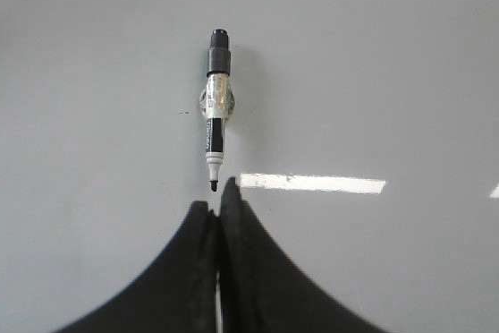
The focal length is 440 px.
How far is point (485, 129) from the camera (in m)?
0.39
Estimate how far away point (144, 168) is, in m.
0.37
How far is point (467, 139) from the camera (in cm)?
38.4
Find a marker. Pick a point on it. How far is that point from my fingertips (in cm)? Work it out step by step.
Where the fingertips would meet: pixel (219, 258), depth ≈ 11.6 cm
Marker: pixel (217, 101), depth ≈ 35.1 cm
Ahead = object depth − fingertip depth = 35.1 − 11.6 = 23.5 cm
Right of the fingertips ≈ -0.3 cm
Down from the fingertips ≈ -5.8 cm
Straight-line distance = √(ahead² + right² + down²) = √(23.5² + (-0.3)² + (-5.8)²) = 24.2 cm
